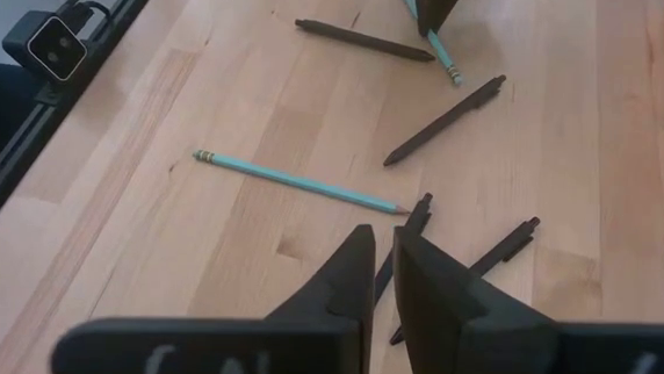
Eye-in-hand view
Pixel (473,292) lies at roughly 2.6 inches from the camera.
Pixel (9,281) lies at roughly 11.1 inches from the camera.
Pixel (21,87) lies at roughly 14.2 inches from the camera.
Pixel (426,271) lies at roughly 3.0 inches from the camera.
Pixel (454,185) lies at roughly 11.9 inches from the camera.
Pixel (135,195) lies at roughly 12.2 inches from the camera.
